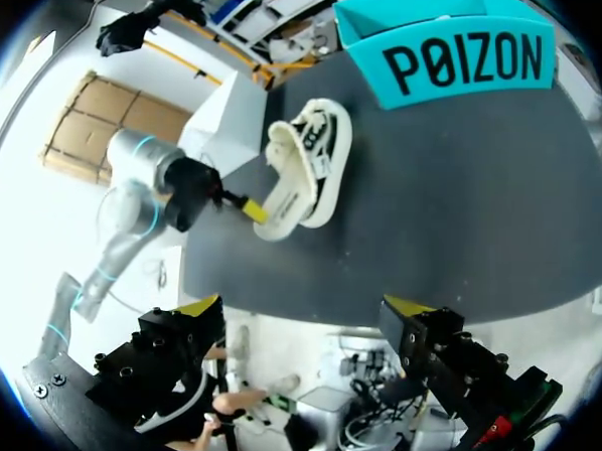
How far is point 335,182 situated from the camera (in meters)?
0.349

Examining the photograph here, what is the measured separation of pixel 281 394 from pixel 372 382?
0.769 m

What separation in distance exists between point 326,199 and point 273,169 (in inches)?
8.26

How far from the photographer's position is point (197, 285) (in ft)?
2.019

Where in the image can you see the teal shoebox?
(453, 57)

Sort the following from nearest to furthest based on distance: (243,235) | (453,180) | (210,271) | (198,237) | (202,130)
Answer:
(453,180)
(243,235)
(210,271)
(198,237)
(202,130)

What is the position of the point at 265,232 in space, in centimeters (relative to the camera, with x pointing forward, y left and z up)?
(31.6, 5.3, -1.0)

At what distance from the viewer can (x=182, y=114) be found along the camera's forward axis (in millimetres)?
1401

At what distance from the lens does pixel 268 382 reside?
4.082 feet

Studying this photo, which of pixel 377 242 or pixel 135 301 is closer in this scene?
pixel 377 242

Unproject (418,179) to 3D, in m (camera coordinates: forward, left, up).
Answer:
(0.279, -0.174, 0.068)

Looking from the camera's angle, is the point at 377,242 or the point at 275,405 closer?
the point at 377,242

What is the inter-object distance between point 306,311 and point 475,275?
0.272 m

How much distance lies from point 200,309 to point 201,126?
870 millimetres

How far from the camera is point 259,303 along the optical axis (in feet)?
1.382

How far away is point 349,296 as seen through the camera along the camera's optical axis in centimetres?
30.7

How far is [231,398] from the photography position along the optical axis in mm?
829

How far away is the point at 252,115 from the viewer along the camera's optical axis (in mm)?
558

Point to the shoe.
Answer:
(304, 168)
